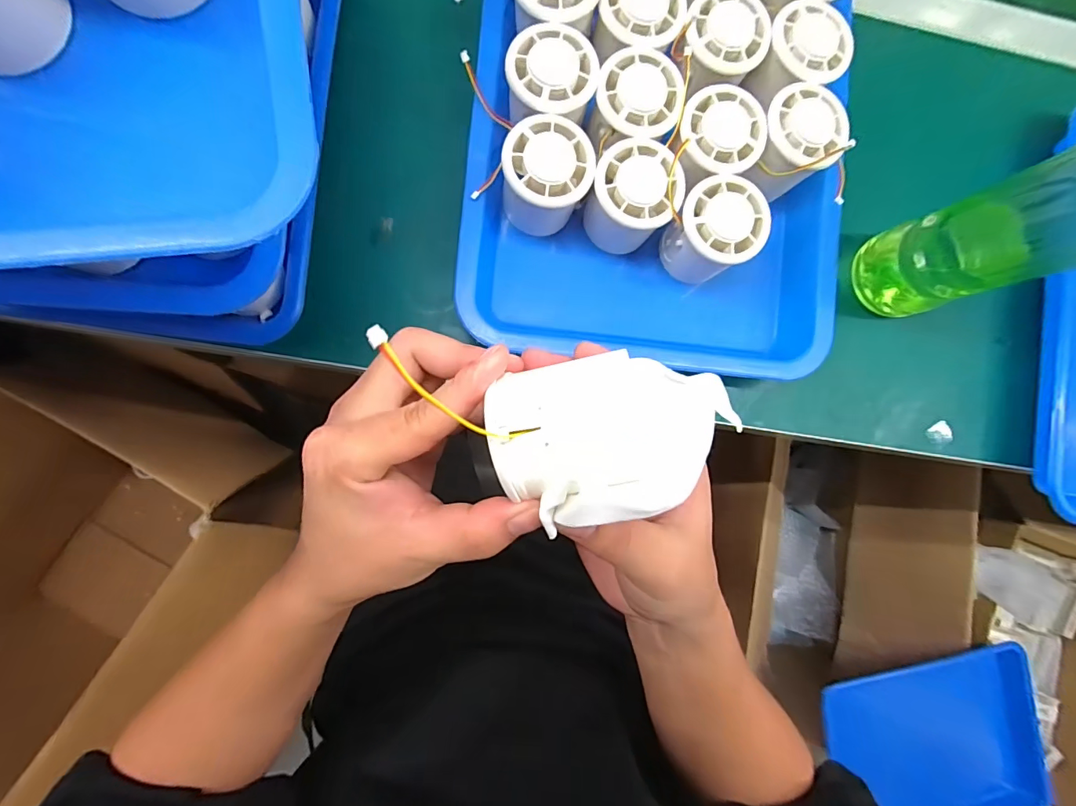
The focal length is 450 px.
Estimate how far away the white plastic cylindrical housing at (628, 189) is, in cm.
30.8
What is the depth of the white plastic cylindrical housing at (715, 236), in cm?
31.2
